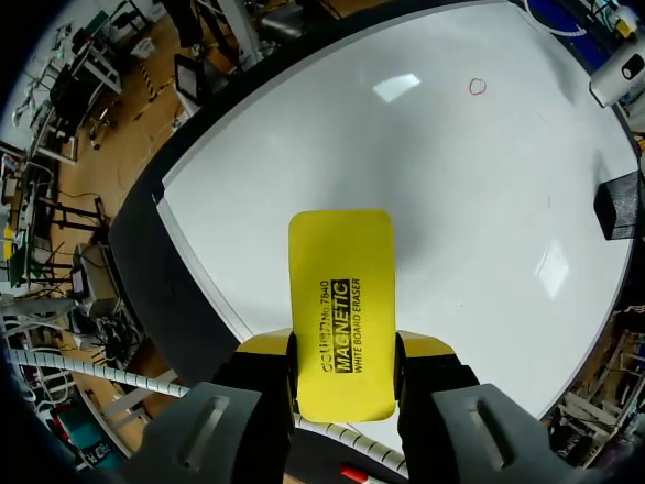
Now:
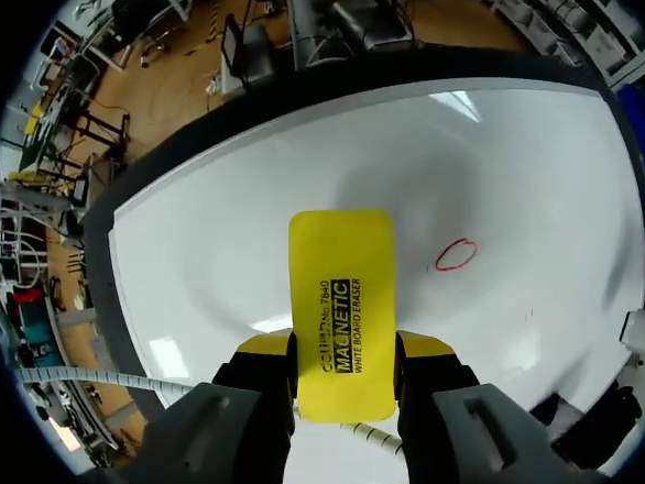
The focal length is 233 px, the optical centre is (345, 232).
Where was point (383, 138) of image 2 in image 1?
[400, 42]
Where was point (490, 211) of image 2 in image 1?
[478, 64]
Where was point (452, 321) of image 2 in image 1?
[502, 122]
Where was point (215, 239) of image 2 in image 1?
[315, 120]
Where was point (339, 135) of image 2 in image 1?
[374, 45]
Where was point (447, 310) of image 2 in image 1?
[494, 116]
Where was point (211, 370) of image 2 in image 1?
hidden
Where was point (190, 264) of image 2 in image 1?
[295, 151]
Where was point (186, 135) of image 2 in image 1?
[242, 80]
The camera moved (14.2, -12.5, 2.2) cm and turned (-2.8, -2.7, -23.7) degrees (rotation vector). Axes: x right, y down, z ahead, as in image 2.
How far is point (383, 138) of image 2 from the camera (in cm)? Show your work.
Match in image 1: (400, 42)
Lens distortion: too large to triangulate
Estimated depth ≈ 17.8 cm
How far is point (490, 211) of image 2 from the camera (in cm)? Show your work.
Match in image 1: (478, 64)
Lens distortion: too large to triangulate
Estimated depth ≈ 17.1 cm
